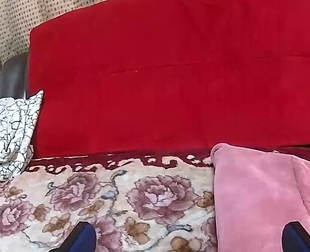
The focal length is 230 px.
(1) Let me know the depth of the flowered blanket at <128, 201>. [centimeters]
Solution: It's about 43.6 cm away.
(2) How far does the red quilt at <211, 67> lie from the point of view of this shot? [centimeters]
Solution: Around 63.3 cm.
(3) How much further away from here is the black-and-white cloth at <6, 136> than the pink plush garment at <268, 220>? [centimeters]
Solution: Roughly 40.4 cm.
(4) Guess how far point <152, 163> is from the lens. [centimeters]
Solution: Point <152, 163> sits about 54.4 cm away.
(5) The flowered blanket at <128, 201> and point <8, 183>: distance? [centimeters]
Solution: The distance is about 42.1 cm.
